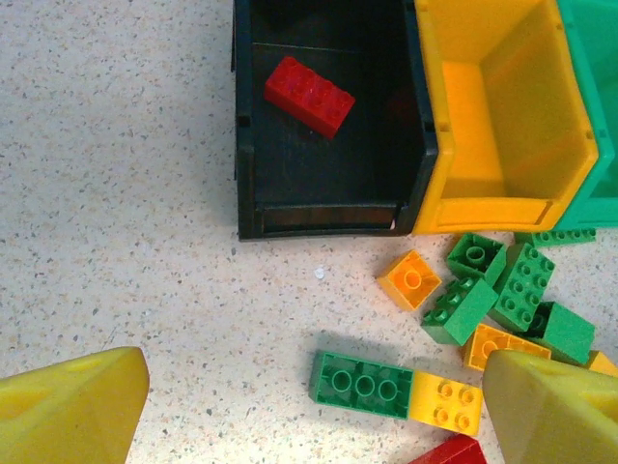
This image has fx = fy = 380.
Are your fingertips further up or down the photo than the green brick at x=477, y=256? down
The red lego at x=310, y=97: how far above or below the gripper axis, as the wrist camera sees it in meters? up 0.034 m
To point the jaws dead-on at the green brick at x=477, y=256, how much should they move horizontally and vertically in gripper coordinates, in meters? right 0.126 m and down 0.077 m
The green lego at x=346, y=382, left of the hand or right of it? right
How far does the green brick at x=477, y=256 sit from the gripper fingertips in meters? 0.237 m
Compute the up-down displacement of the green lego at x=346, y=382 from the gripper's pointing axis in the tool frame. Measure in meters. down 0.124 m
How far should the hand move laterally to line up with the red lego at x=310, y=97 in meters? left 0.004 m
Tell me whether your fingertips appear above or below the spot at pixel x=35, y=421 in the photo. above
